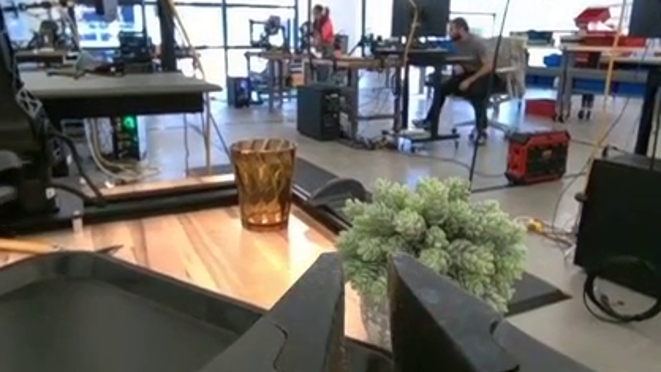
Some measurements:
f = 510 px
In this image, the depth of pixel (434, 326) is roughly 7.4 cm.
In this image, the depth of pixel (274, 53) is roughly 540.6 cm.
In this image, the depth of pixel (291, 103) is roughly 576.7 cm.
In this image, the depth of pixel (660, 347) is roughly 193.8 cm.
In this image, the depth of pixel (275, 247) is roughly 64.8 cm.
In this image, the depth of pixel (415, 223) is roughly 38.7 cm.
